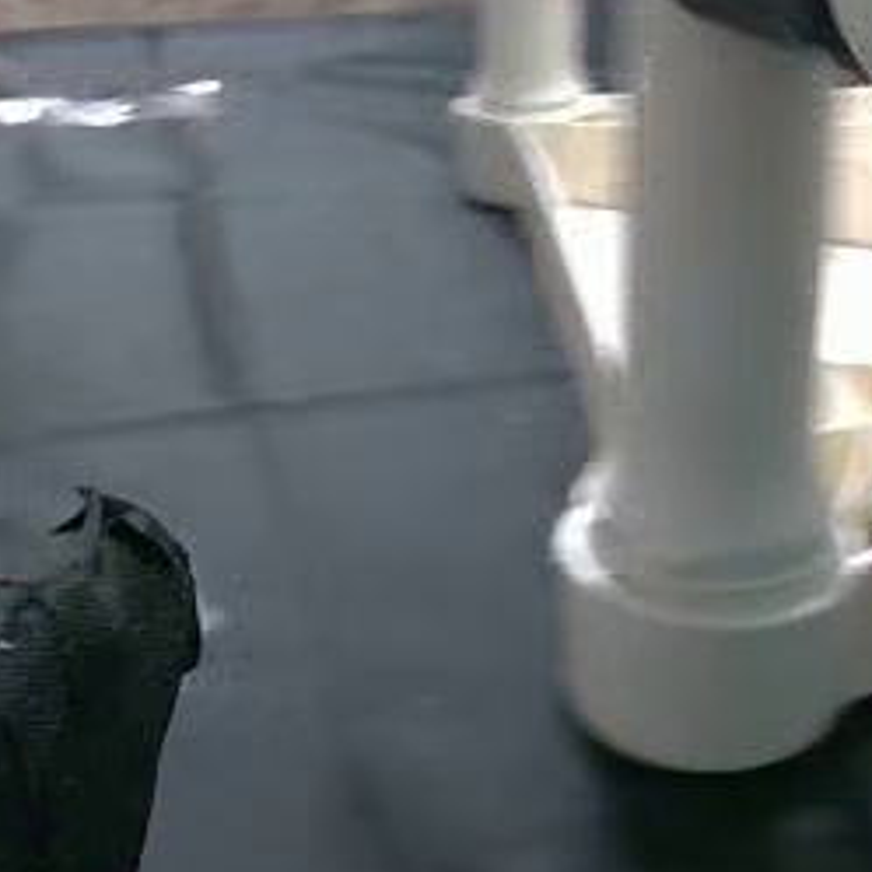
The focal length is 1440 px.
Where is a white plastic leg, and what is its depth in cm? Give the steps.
Position in the image: (698, 555)
Edges: (687, 14), (706, 767)
Span in pixels = √((706 - 687)² + (767 - 14)²) = 753 px
Actual span ≈ 12.6 cm
Distance = focal length × actual span / span in pixels = 1440 × 12.6 / 753 = 24.1 cm
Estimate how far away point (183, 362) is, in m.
0.418
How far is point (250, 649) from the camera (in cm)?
28.9
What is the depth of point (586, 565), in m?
0.249
